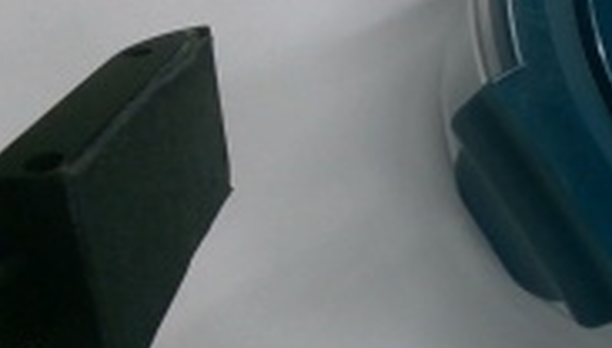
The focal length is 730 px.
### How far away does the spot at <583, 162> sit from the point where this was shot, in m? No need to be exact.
0.13 metres

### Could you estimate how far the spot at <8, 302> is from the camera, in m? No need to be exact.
0.08 metres

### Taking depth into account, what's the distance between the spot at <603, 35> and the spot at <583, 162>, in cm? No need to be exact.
3 centimetres

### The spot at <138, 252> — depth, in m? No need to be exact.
0.09 metres

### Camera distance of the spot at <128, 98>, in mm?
85 millimetres

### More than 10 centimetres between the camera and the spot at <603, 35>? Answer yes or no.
yes

